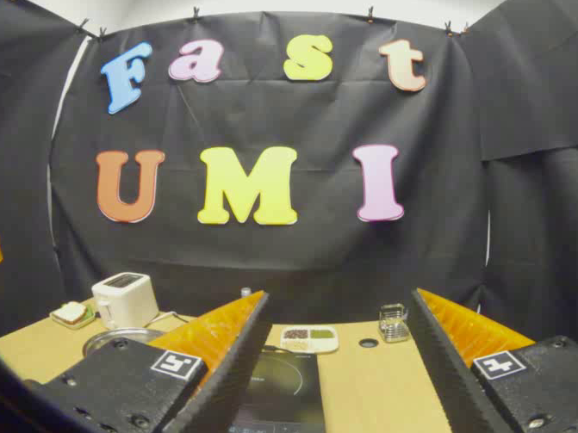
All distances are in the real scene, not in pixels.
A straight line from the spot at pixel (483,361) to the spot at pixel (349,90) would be 111.3cm long.
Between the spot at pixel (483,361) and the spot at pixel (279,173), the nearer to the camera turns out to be the spot at pixel (483,361).
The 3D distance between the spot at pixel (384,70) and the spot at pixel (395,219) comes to 71.3cm.
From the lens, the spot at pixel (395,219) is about 92.8cm away.
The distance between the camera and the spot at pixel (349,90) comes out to 97.3cm.
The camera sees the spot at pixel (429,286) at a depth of 89.9cm.
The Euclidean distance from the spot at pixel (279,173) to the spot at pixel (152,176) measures 49.7cm.
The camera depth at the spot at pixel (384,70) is 96.1cm.
